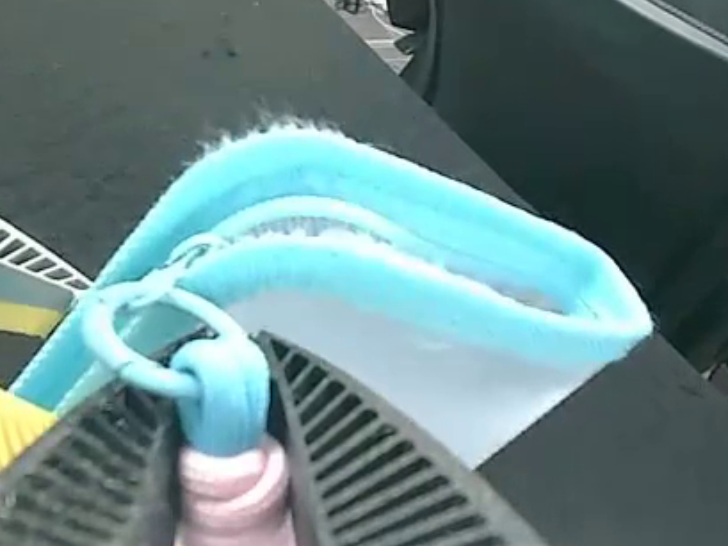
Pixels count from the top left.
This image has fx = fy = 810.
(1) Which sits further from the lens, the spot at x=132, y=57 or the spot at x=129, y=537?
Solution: spot at x=132, y=57
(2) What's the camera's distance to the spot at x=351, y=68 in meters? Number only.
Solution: 0.602
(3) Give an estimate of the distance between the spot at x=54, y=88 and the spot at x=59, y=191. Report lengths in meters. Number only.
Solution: 0.089
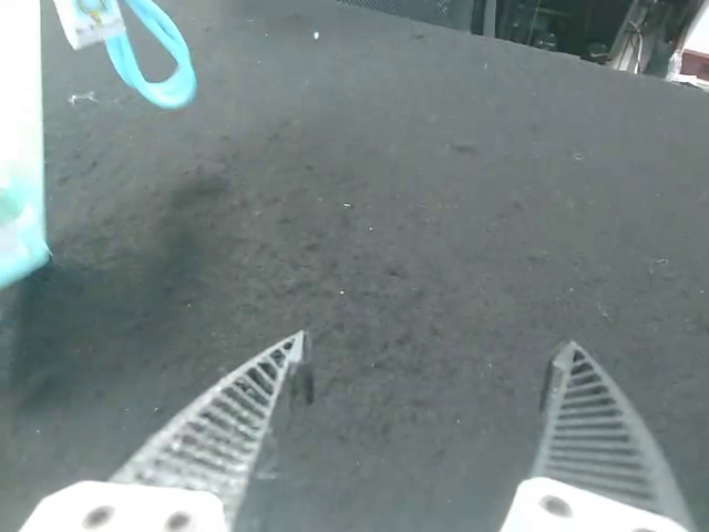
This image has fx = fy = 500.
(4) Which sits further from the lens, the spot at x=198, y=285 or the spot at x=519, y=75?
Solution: spot at x=519, y=75
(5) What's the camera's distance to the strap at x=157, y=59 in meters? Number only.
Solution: 0.373
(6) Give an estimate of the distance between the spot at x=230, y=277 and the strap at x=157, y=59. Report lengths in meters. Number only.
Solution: 0.203
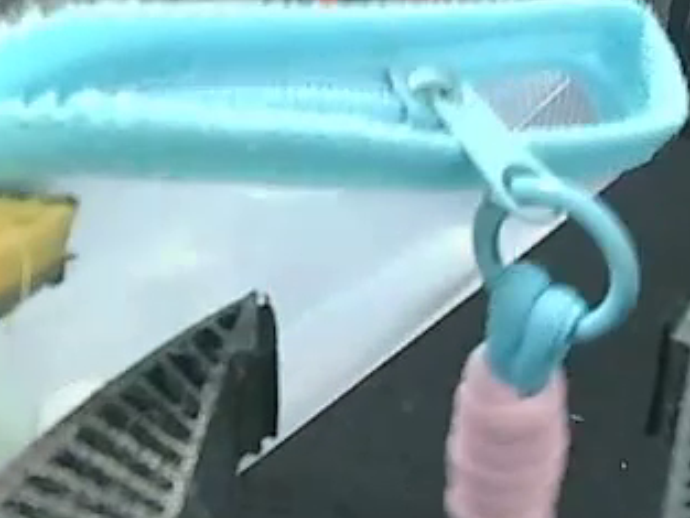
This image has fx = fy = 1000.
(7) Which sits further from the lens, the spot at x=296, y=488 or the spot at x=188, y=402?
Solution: spot at x=296, y=488
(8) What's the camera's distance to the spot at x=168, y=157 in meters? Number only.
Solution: 0.124
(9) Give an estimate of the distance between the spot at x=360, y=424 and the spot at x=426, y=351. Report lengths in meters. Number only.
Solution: 0.039
